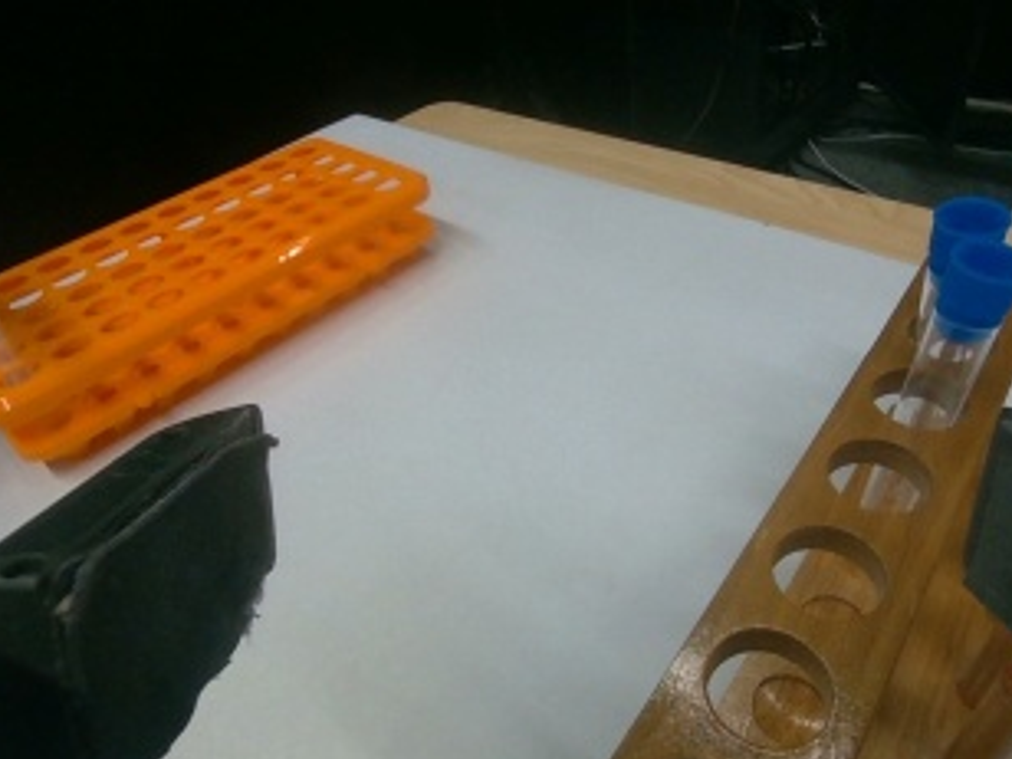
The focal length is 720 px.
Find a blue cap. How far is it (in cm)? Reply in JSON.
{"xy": [987, 271], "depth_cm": 15.6}
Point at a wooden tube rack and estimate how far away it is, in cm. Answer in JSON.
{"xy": [783, 648], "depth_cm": 14.0}
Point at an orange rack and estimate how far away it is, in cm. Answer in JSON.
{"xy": [136, 310], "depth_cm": 33.1}
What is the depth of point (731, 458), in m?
0.284
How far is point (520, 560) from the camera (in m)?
0.261
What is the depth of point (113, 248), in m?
0.383
